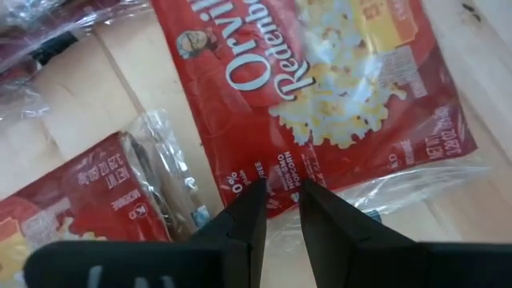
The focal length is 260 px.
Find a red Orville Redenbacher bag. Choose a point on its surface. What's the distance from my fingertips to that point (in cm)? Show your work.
Where the fingertips would meet: pixel (283, 189), depth ≈ 10.9 cm
Red Orville Redenbacher bag: pixel (321, 88), depth ≈ 11.1 cm
Ahead = object depth - fingertip depth = 11.1 - 10.9 = 0.2 cm
Right of the fingertips ≈ 1.7 cm
Down from the fingertips ≈ -4.3 cm
Straight-line distance = sqrt(ahead^2 + right^2 + down^2) = sqrt(0.2^2 + 1.7^2 + (-4.3)^2) = 4.6 cm
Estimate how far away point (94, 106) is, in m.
0.119
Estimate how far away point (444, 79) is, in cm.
11.0
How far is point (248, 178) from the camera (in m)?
0.111
